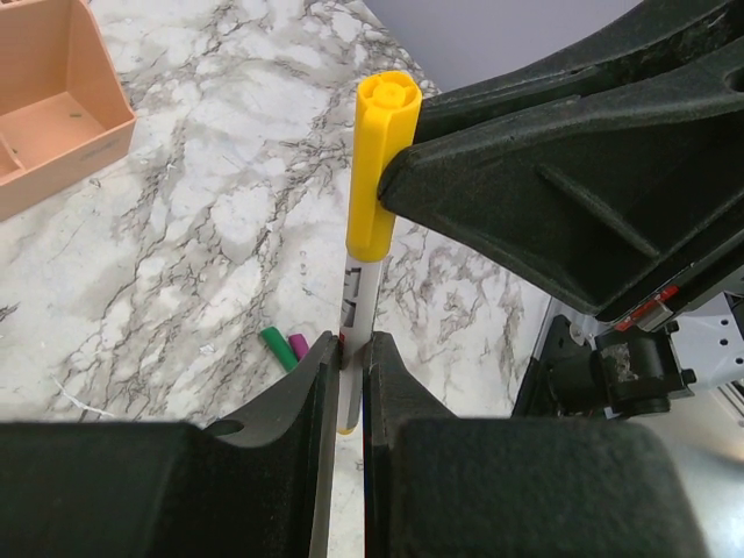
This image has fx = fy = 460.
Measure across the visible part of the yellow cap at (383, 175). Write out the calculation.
Real size ≈ 4.3 cm
Edges: (377, 261), (391, 73)
Size in pixels = √((391 - 377)² + (261 - 73)²) = 189 px
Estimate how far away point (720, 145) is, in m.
0.113
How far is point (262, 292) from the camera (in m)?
0.370
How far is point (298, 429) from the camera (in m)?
0.073
